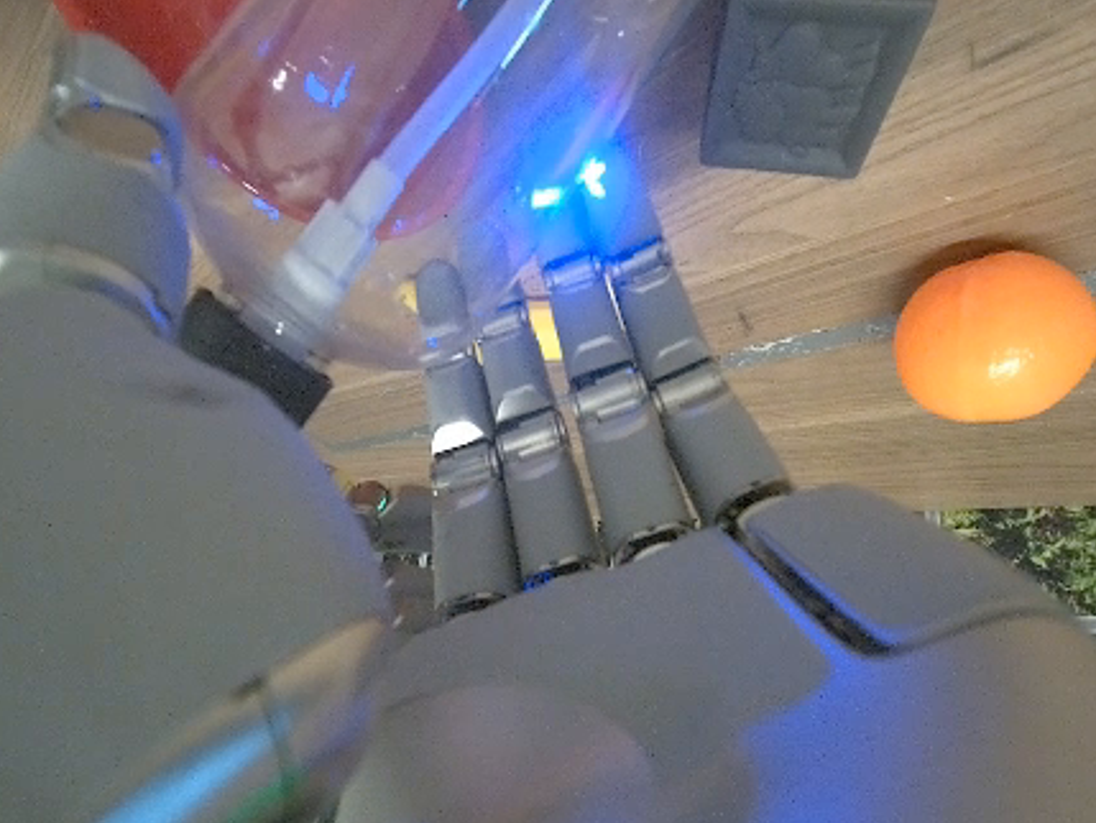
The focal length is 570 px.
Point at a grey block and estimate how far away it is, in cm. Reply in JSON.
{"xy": [823, 24], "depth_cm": 16.5}
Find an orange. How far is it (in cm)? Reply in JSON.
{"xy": [1000, 318], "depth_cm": 24.8}
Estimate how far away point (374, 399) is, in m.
0.583
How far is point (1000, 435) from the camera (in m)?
0.398
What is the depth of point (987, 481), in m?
0.450
